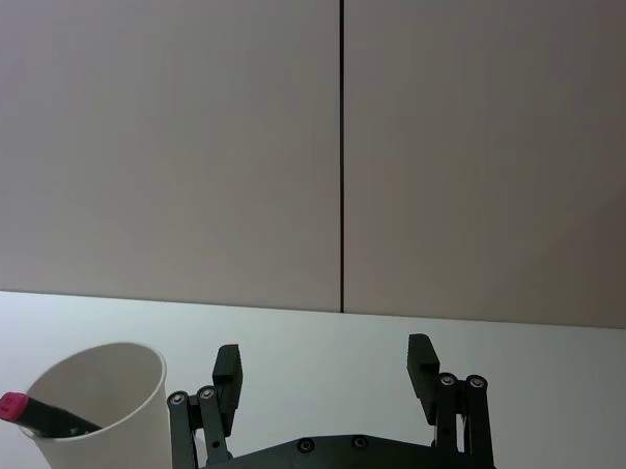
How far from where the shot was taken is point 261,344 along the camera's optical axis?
48.6 centimetres

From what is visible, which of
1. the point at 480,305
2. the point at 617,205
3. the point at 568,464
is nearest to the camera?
the point at 568,464

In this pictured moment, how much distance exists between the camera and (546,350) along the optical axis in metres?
0.459

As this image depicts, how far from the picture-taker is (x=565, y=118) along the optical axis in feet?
1.289

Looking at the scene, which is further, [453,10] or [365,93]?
[365,93]

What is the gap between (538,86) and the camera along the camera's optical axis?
38.6cm

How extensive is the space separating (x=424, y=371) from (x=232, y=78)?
1.228 feet

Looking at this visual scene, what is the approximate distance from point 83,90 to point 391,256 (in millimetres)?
403

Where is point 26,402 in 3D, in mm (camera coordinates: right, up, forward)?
(-156, -92, 222)

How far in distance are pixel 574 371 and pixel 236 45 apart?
0.493 m

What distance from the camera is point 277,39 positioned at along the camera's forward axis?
407mm

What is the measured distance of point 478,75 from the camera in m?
0.391

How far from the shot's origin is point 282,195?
480mm

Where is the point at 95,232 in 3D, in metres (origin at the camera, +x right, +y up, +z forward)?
(-0.289, 0.003, 0.541)

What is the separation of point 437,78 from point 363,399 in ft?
1.075

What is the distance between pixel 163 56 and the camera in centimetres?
42.9

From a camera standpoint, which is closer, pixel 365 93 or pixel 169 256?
pixel 365 93

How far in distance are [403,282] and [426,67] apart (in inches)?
9.78

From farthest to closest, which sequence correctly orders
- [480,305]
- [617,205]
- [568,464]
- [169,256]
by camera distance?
1. [169,256]
2. [480,305]
3. [617,205]
4. [568,464]

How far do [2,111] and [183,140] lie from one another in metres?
0.225

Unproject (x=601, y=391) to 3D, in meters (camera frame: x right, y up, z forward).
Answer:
(0.289, -0.158, 0.404)

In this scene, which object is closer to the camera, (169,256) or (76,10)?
(76,10)

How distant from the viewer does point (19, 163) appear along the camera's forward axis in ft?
1.672
